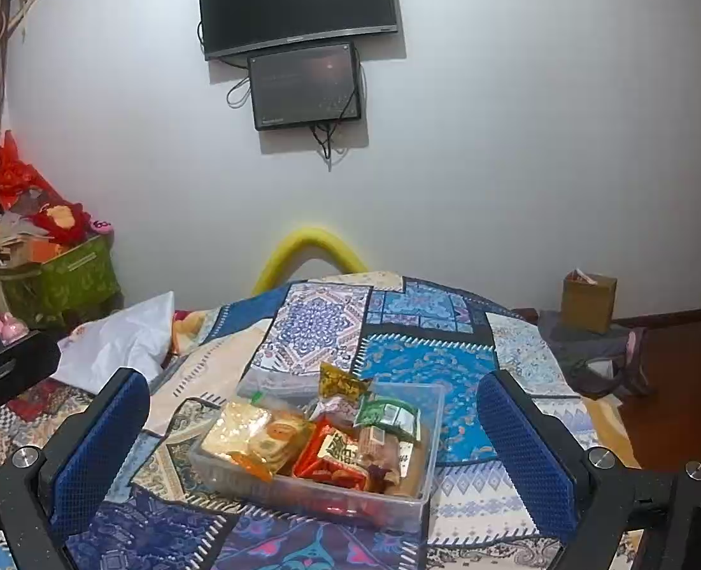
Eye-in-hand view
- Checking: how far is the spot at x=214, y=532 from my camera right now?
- 33.9 centimeters
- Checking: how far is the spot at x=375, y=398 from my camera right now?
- 43.5 centimeters
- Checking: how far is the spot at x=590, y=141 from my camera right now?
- 126.3 centimeters
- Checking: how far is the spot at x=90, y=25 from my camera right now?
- 122.2 centimeters
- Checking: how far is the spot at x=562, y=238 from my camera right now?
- 143.5 centimeters
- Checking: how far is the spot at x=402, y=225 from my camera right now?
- 148.7 centimeters
